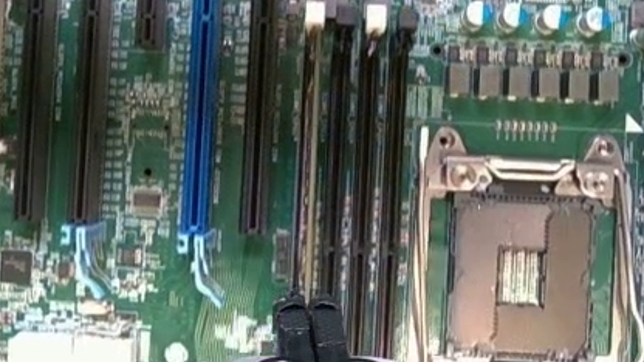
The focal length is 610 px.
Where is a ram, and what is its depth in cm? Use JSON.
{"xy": [307, 144], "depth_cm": 21.7}
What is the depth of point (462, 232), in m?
0.21
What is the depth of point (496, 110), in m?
0.22
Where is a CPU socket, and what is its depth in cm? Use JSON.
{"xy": [524, 273], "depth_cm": 21.4}
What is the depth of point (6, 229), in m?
0.23
